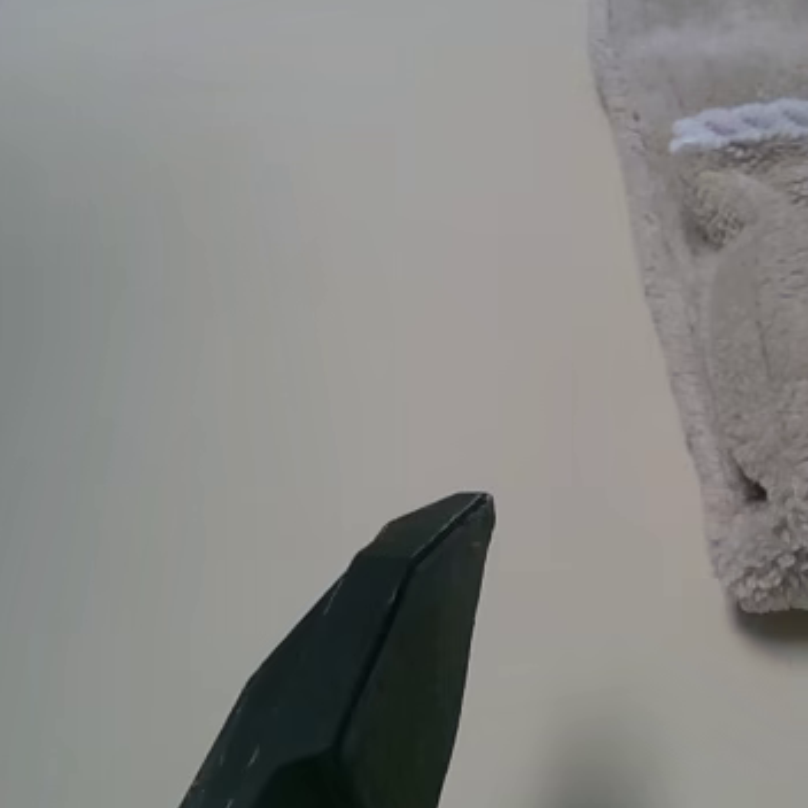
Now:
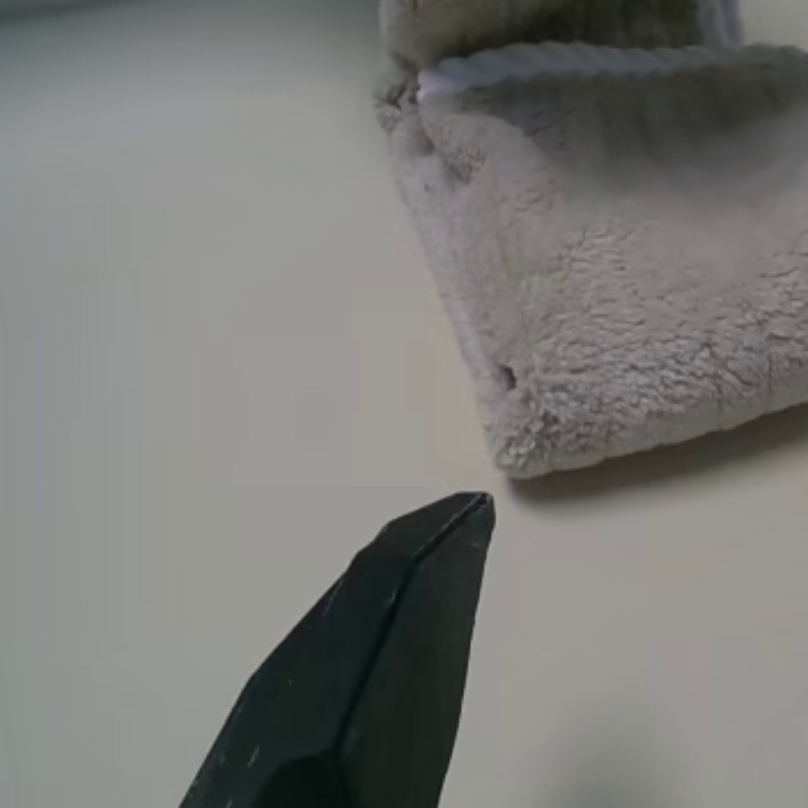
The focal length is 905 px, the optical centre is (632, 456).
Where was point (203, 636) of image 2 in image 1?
hidden
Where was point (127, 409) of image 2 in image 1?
[304, 445]
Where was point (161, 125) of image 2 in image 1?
[358, 137]
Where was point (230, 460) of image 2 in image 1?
hidden
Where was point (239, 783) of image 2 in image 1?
on the gripper
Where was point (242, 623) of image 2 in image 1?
hidden
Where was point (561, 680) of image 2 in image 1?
out of view
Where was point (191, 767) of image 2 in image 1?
out of view
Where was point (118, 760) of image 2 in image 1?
out of view
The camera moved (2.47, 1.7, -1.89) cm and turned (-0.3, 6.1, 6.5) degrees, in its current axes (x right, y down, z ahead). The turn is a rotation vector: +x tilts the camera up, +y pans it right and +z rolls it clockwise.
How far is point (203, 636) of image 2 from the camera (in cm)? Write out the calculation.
Match in image 1: hidden, so can't triangulate
Depth by eye ≈ 17.8 cm
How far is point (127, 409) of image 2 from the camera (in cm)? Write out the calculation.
Match in image 1: (304, 445)
Lens distortion: small
Without the rotation = (304, 445) rotated by (0.3, -6.1, -6.5) degrees = (191, 484)
Shift in y = 484 − 409 = 75 px
Pixels from centre = 484 − 456 = 28 px
Depth = (focal length × move down − pixels from centre × move ahead) / shift = (905 × 1.7 − 28 × (-1.89)) / 75 = (1538.5 − (-52.92)) / 75 = 1591.42 / 75 = 21.2 cm
